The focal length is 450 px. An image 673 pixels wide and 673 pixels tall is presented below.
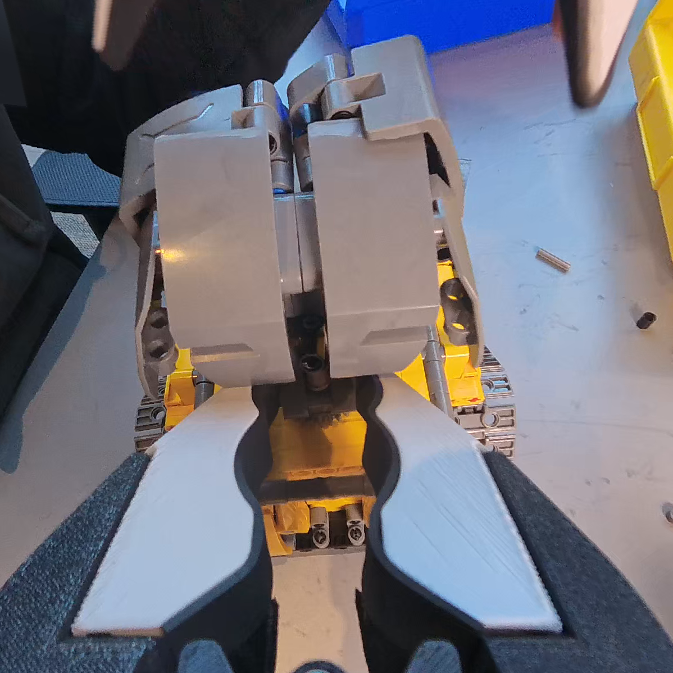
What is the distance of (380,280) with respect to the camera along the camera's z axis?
0.095 meters

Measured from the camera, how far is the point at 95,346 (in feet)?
1.014

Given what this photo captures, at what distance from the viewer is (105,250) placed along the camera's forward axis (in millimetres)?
356

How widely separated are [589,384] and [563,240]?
0.111 metres

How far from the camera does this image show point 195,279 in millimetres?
95

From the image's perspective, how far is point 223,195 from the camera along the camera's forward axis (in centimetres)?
9.7

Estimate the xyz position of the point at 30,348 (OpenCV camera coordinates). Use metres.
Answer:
(-0.207, 0.010, 0.302)

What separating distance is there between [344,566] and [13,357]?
0.249m

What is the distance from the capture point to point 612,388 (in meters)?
0.268

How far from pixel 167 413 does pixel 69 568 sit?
11.7cm

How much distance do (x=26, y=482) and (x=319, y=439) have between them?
0.737 feet

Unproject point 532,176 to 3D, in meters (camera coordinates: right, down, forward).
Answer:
(0.146, -0.115, 0.366)

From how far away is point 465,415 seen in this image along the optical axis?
0.547 ft

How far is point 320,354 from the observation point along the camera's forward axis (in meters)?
0.120

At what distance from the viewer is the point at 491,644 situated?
5.6cm

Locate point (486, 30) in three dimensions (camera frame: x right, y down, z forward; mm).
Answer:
(133, -266, 456)
